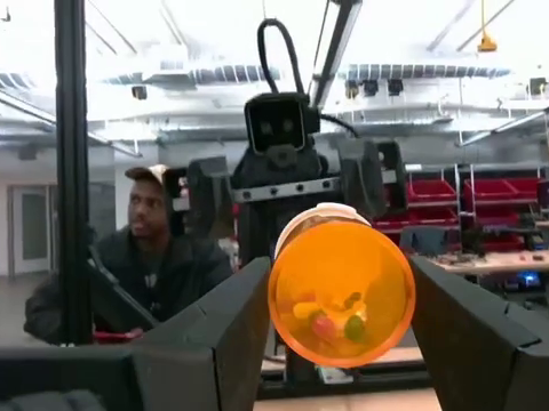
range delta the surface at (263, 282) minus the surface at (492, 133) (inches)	-180.1
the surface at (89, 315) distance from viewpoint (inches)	24.0
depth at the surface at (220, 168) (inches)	10.5
